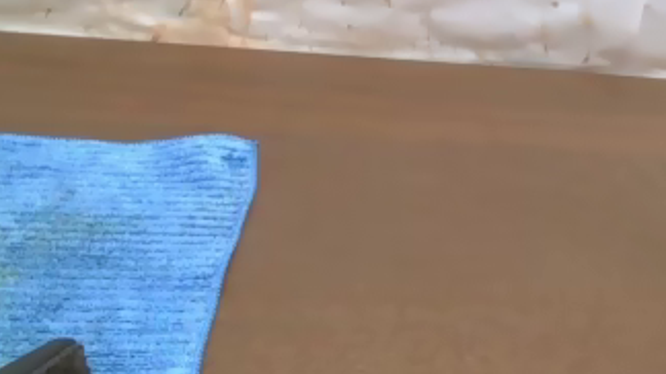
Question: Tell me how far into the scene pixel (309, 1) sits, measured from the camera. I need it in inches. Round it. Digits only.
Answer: 23

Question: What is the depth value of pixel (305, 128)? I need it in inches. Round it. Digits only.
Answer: 19

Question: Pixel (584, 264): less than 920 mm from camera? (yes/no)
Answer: Yes

